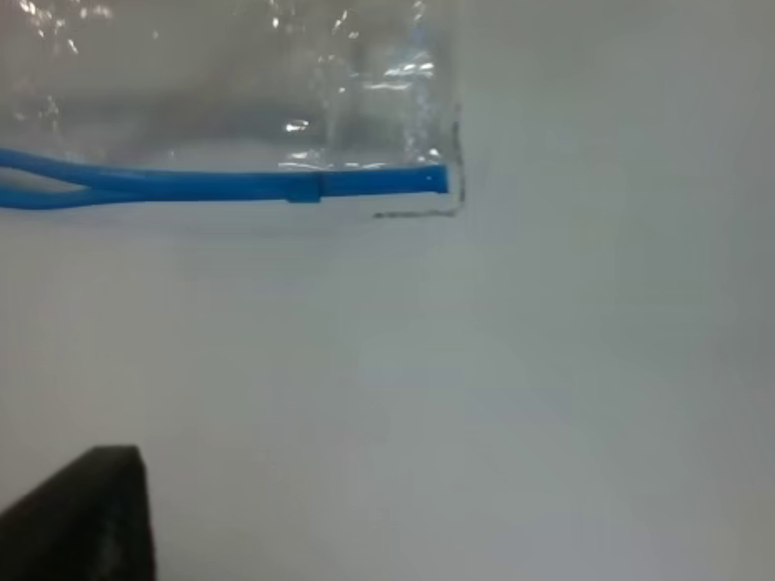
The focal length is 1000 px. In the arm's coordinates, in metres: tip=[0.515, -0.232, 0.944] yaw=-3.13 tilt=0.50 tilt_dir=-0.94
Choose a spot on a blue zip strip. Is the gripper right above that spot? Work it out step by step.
Blue zip strip: pixel (100, 183)
Spot straight below the gripper: (679, 357)
Error right in the picture ≈ -0.223 m
Error up in the picture ≈ 0.065 m
Picture right, in the arm's axes = (cos(yaw), sin(yaw)) = (cos(-3.13), sin(-3.13)) = (-1.000, -0.012)
Picture up, in the arm's axes = (-sin(yaw), cos(yaw)) = (0.012, -1.000)
Move = error right · picture right + error up · picture up = -0.223 · (-1.000, -0.012) + 0.065 · (0.012, -1.000) = (0.224, -0.062) m
Target = tip + move = (0.515, -0.232) + (0.224, -0.062) = (0.739, -0.294) m
Length of the move = √(0.224² + (-0.062)²) = 0.232 m
Lined up (within 0.02 m)? 0.232 ≥ 0.02, so no
